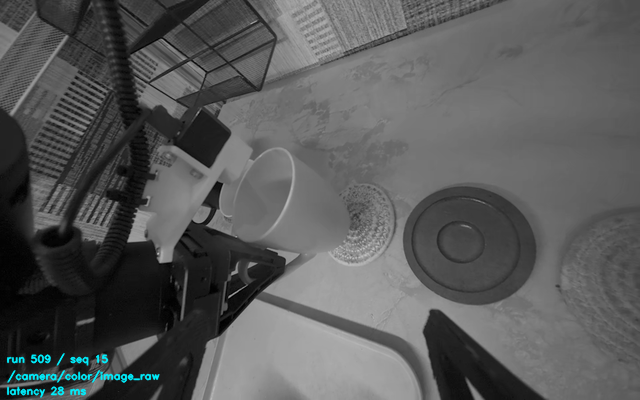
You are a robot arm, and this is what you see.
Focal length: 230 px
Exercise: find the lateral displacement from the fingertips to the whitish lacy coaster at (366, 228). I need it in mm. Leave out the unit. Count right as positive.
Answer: 69
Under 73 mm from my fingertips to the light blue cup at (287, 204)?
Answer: No.
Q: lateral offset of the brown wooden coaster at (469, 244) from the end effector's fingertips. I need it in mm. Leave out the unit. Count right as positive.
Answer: 153
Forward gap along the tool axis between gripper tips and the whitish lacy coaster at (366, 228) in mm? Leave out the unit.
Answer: 179
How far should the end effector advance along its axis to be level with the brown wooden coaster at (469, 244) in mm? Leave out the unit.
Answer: 115
